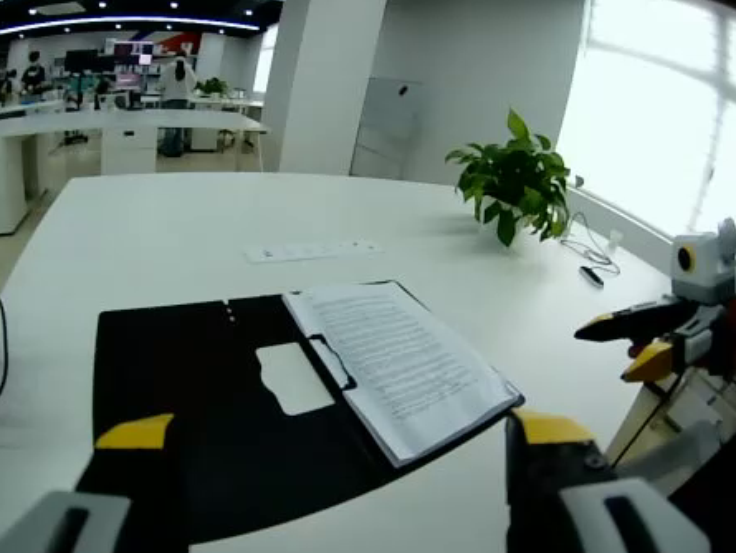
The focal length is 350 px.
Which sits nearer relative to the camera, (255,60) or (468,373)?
(468,373)

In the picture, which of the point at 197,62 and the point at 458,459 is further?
the point at 197,62

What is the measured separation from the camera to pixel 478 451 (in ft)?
1.113

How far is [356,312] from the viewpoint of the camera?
1.660ft

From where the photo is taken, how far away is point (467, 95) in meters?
2.699

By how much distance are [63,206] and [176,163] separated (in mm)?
3685

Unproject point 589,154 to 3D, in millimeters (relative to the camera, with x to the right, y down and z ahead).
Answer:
(1614, -844, 2034)

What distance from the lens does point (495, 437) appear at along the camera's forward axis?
360mm

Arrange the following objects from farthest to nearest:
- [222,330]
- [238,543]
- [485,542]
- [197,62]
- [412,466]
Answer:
1. [197,62]
2. [222,330]
3. [412,466]
4. [485,542]
5. [238,543]

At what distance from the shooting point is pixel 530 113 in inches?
90.59

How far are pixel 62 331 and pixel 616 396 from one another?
83.0 cm

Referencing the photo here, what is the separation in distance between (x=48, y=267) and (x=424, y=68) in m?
3.476

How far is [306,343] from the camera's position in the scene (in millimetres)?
435

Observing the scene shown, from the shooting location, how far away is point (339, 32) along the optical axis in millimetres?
2421

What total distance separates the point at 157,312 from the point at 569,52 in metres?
2.933

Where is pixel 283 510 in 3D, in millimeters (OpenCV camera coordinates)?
(-66, 198, 239)

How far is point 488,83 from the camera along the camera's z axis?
2511mm

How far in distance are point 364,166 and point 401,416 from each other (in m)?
3.802

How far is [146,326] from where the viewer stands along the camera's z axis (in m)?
0.377

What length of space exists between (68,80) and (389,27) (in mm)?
4609

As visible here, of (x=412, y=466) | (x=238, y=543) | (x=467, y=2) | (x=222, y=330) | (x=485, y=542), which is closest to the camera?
(x=238, y=543)

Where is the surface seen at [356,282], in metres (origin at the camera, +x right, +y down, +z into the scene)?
(-0.020, 0.010, 0.607)

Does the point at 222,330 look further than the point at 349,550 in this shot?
Yes
